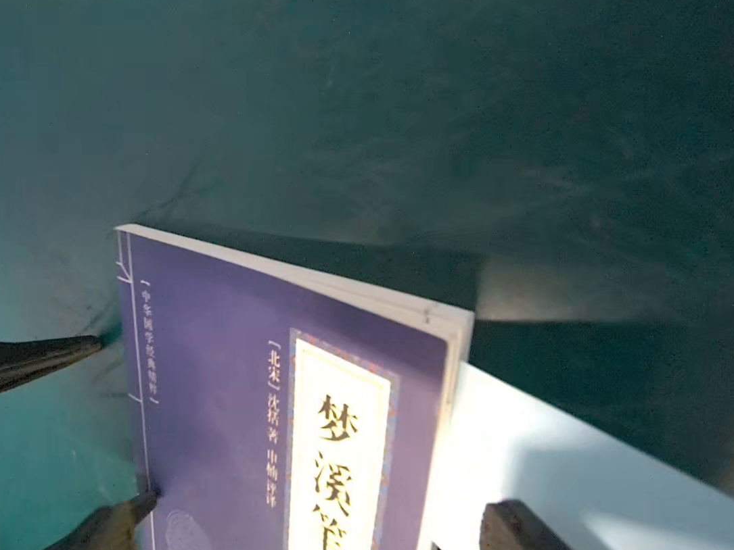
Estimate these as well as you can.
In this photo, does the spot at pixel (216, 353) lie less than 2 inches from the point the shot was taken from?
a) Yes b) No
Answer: b
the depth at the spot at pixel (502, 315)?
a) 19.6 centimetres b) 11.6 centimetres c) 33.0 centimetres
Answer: b
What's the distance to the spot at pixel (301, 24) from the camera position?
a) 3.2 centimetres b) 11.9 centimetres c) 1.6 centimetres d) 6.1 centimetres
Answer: b
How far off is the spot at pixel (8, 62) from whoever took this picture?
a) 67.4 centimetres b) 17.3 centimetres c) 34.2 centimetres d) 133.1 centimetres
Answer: b
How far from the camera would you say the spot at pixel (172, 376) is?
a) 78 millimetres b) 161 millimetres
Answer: b
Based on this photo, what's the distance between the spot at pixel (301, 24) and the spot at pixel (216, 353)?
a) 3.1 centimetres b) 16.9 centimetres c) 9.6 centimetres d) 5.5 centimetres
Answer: c
